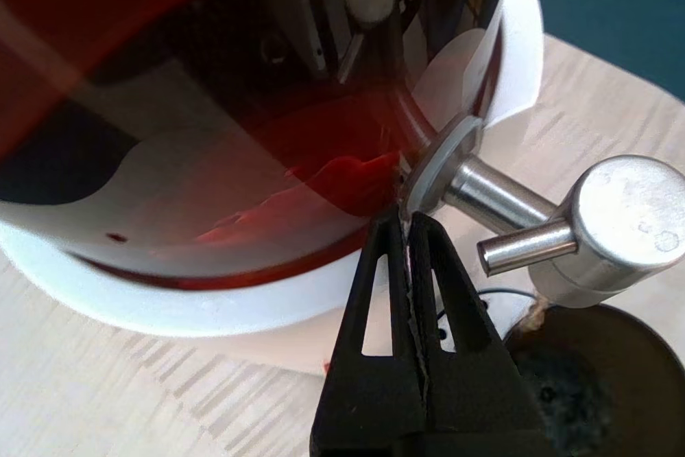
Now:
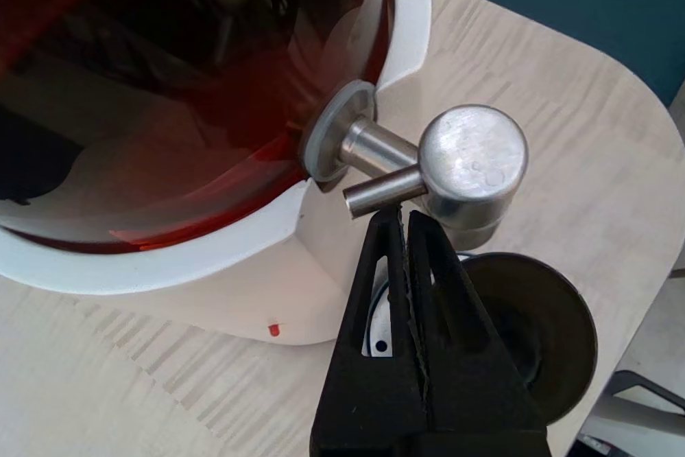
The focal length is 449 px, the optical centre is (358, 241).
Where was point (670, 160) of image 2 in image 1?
out of view
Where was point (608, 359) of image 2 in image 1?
hidden
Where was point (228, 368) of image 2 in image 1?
[260, 396]
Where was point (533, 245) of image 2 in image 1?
hidden
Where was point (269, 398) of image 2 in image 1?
[302, 431]
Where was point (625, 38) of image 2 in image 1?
[664, 72]
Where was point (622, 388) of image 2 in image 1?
hidden
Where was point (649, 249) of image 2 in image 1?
out of view
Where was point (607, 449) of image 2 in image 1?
out of view
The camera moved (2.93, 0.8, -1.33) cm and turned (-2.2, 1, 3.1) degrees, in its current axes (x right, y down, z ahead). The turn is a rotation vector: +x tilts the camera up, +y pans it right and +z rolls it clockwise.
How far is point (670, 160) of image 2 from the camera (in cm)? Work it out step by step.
In image 1: out of view, so can't triangulate
Depth ≈ 36.9 cm
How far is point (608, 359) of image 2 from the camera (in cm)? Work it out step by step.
In image 1: hidden, so can't triangulate
Depth ≈ 32.8 cm
